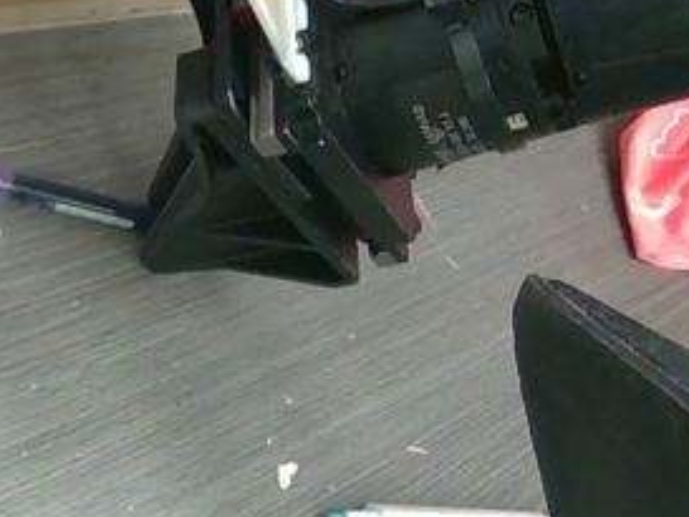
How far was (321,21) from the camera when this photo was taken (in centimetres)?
25.9

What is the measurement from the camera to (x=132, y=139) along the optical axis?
0.369 meters

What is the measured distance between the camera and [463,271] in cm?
45.9

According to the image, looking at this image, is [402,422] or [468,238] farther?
[468,238]

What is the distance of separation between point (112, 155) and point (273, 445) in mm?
121

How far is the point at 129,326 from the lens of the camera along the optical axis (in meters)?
0.337

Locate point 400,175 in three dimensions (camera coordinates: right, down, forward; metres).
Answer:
(0.016, -0.024, 0.288)

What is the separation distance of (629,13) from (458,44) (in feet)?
0.135

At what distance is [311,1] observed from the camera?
256 millimetres

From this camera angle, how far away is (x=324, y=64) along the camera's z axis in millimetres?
256

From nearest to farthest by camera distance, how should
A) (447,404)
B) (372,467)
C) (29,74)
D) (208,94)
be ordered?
(208,94) → (29,74) → (372,467) → (447,404)

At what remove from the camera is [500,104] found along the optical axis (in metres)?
0.258

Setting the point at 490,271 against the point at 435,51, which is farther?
the point at 490,271

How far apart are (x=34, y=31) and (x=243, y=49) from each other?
0.145m

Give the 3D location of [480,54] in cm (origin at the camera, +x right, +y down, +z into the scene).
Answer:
(3.4, -5.2, 25.2)

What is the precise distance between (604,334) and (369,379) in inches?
10.98

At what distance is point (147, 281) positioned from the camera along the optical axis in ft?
1.146

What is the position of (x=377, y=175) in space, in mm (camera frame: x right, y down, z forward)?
(9, -23, 276)

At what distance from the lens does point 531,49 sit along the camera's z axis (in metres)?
0.251

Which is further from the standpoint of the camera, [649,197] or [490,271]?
[649,197]

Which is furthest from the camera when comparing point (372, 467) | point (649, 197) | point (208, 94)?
point (649, 197)

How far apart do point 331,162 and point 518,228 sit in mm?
256

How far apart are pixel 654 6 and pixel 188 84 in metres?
0.115
